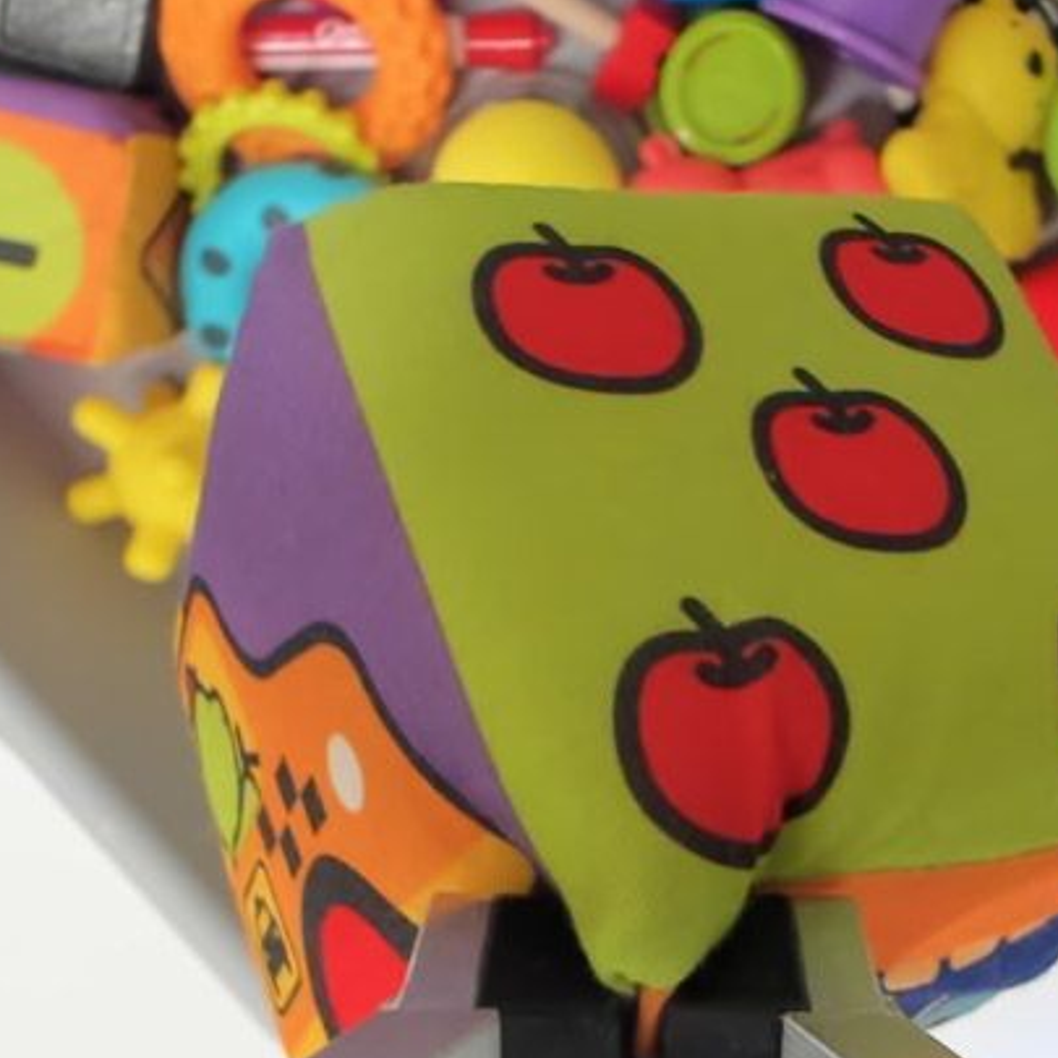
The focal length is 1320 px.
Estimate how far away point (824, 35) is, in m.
0.43
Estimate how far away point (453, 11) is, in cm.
43.6
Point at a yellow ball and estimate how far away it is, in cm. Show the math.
Location: (513, 142)
Edges: (444, 138), (606, 147)
Apparent size = sqrt((606 - 444)^2 + (147 - 138)^2) = 162 px
Physical size: about 5.0 cm
Depth = focal length * physical size / apparent size = 1320 * 5.0 / 162 = 40.7 cm
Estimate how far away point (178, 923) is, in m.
0.42
